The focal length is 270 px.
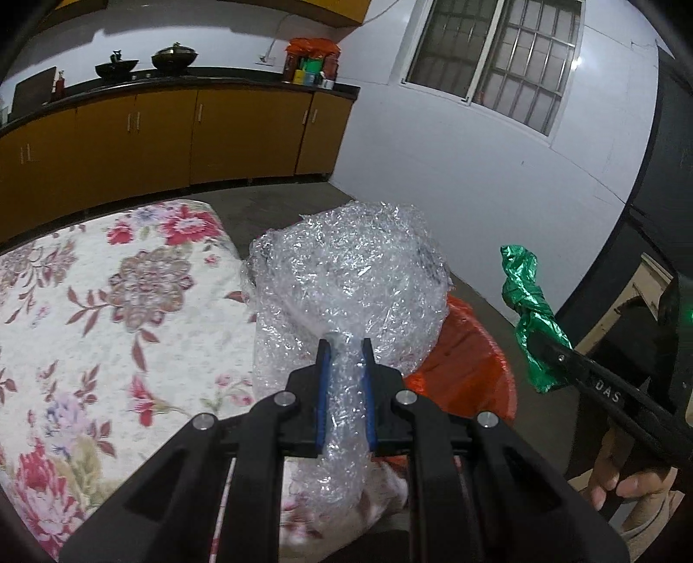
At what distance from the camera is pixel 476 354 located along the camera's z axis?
37.9 centimetres

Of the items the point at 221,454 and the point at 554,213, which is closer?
the point at 221,454

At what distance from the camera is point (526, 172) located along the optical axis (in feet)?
3.407

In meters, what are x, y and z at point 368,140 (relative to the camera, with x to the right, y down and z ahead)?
(0.173, -1.035, 1.745)

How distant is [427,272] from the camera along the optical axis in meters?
0.168

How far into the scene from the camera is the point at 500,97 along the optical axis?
3.728ft

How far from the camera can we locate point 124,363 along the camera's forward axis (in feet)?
0.616

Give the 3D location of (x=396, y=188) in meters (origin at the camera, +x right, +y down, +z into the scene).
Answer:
(0.352, -0.637, 1.692)

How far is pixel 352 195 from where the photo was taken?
6.635 ft

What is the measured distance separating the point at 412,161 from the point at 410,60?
2.702ft

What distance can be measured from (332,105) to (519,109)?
1.297 m

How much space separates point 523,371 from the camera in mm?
1023

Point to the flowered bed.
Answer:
(108,303)

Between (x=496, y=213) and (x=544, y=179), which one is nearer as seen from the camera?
(x=544, y=179)

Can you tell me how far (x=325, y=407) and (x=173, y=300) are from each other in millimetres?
272

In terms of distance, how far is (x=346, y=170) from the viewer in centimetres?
198.9

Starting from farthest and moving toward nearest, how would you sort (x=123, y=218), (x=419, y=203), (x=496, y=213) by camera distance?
(x=419, y=203)
(x=496, y=213)
(x=123, y=218)

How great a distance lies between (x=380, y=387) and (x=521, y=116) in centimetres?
177.4
